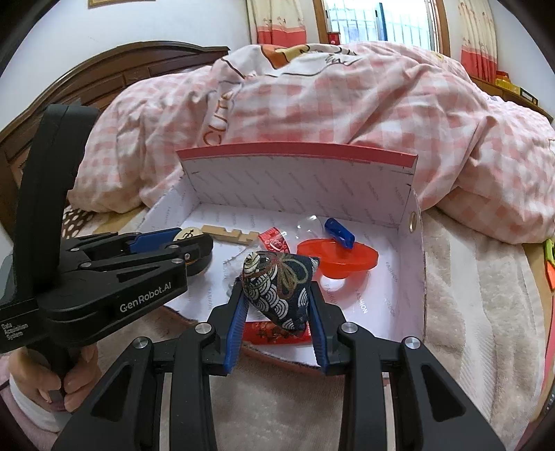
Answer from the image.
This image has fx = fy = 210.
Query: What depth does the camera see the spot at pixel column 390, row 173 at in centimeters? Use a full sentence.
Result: The photo places the spot at pixel column 390, row 173 at a depth of 16.7 cm.
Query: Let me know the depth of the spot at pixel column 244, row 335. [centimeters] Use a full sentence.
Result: Along the camera's viewing axis, the spot at pixel column 244, row 335 is 15.3 cm out.
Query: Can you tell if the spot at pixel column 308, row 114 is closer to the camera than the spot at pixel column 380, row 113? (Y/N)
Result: N
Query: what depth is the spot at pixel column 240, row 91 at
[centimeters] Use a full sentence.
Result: In camera coordinates, the spot at pixel column 240, row 91 has a depth of 23.9 cm.
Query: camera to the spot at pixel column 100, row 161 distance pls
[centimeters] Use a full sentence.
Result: From the lens, the spot at pixel column 100, row 161 is about 30.6 cm away.
